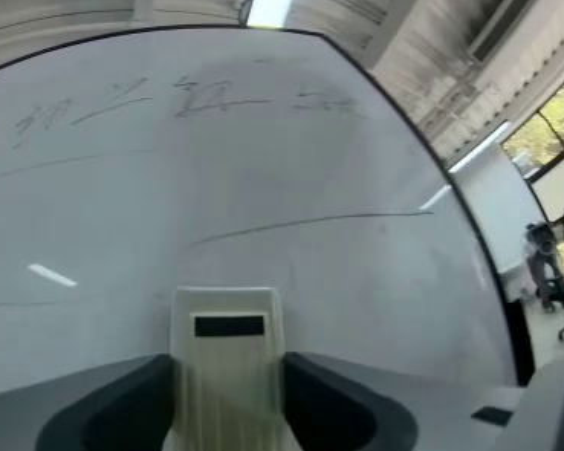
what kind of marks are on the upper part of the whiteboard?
faint dark handwritten characters and lines
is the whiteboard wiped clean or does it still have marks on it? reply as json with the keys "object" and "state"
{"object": "whiteboard", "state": "still has marks"}
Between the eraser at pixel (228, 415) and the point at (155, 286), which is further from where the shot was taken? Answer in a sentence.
I think the point at (155, 286).
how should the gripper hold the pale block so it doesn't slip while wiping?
squeeze it firmly from both sides
